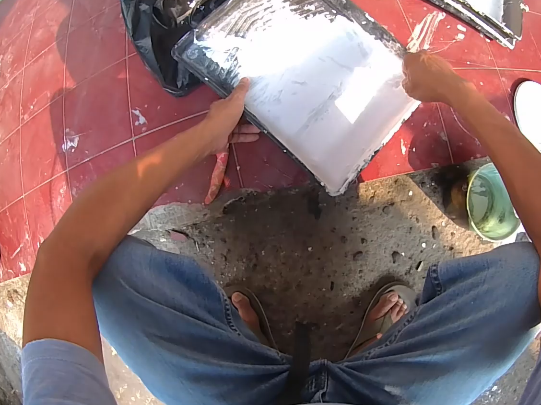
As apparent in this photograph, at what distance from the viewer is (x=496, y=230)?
1.429 feet

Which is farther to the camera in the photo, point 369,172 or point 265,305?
point 265,305

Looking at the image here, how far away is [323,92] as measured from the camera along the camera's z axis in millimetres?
461

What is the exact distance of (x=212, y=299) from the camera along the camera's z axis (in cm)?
30.9

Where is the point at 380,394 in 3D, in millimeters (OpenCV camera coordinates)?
(122, 222, 270)

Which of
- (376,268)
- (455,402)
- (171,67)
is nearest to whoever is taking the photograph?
(455,402)

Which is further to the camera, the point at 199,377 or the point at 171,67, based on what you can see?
the point at 171,67

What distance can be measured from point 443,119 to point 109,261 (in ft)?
1.911

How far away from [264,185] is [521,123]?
583mm

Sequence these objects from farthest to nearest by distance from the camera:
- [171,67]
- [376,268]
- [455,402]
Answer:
[376,268] > [171,67] > [455,402]

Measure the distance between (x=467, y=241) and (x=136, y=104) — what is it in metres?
0.751

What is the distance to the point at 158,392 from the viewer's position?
0.878 ft

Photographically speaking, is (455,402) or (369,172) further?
(369,172)

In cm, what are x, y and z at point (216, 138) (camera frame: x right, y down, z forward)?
(-6.9, -8.2, 36.8)

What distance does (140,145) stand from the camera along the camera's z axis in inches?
21.44

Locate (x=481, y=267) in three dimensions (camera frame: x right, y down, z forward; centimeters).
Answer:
(20.7, 6.1, 23.1)

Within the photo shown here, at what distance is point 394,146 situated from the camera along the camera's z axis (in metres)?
0.496

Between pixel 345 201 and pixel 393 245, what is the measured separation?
13.0 centimetres

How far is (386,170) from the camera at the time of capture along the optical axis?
1.642 feet

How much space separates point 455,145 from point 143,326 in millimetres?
581

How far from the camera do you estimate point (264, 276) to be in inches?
22.24

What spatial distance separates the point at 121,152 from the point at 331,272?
49.0cm

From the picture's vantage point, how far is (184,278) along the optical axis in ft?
0.947
